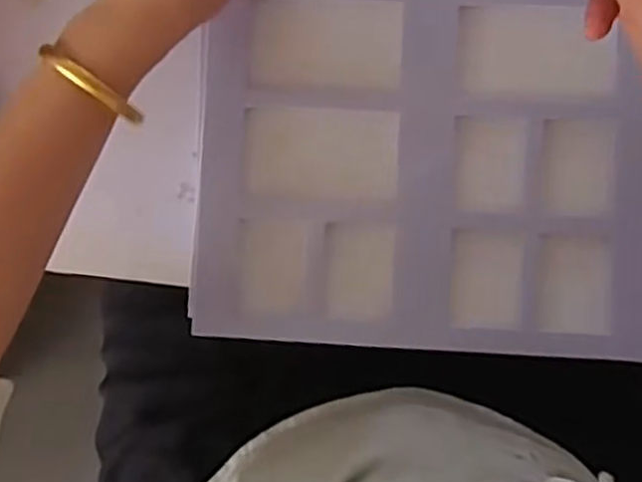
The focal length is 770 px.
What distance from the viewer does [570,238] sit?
0.450 m

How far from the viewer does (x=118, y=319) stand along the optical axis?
0.558 metres

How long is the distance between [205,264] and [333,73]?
5.35 inches

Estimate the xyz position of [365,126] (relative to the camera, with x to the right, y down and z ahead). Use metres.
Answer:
(0.026, -0.068, 0.447)

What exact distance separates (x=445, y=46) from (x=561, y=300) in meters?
0.160

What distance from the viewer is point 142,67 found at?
0.371 m

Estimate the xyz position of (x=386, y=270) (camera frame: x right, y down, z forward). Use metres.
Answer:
(0.037, 0.015, 0.455)

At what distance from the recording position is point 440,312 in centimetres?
45.6

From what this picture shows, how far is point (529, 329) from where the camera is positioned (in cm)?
45.4

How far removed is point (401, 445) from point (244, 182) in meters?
0.170

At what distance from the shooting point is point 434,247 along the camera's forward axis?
45.0 cm

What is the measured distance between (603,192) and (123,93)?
0.894 feet

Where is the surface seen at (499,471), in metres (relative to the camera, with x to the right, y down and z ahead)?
(0.091, 0.117, 0.422)

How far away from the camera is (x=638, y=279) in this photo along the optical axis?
446mm

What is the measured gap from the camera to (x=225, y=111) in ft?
1.457

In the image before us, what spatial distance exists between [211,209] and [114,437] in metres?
0.212

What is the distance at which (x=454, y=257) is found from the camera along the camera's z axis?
0.452m

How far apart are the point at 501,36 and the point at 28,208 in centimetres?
27.7
